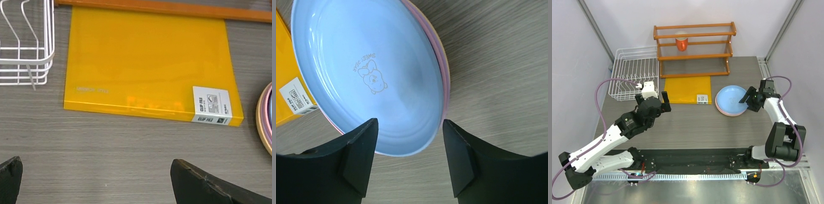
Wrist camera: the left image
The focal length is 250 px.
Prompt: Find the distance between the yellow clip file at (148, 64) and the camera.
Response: Maybe 43.9cm.

